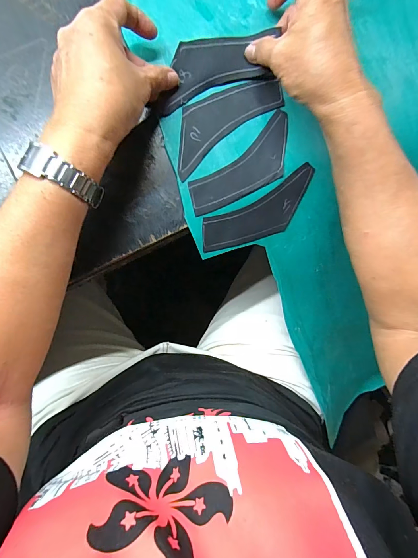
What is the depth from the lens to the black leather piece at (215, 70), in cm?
30.0
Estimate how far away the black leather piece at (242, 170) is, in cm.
30.9
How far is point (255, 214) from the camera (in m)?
0.32
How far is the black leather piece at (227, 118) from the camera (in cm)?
30.6
